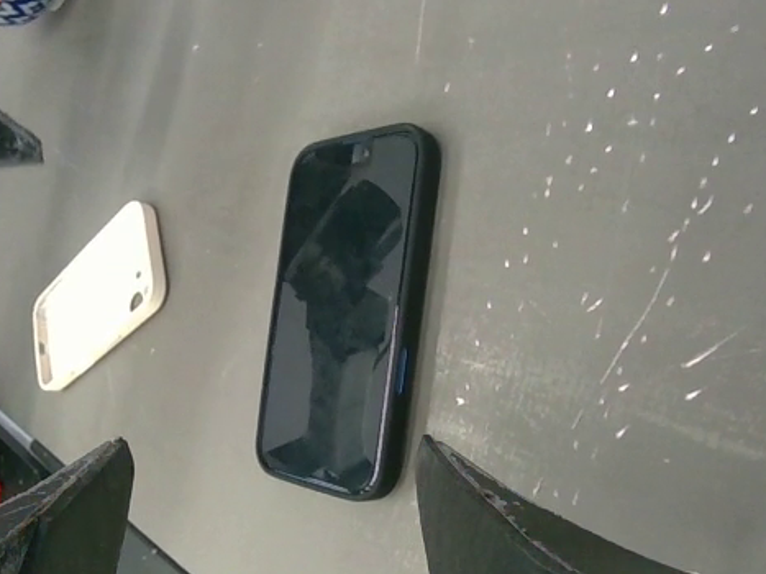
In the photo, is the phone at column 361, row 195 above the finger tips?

Yes.

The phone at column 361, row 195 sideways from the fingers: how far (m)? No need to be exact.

Estimate: 0.03m to the right.

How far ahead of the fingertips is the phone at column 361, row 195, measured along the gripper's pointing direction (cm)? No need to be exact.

Close to 14cm.

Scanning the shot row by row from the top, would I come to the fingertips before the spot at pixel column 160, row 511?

Yes.

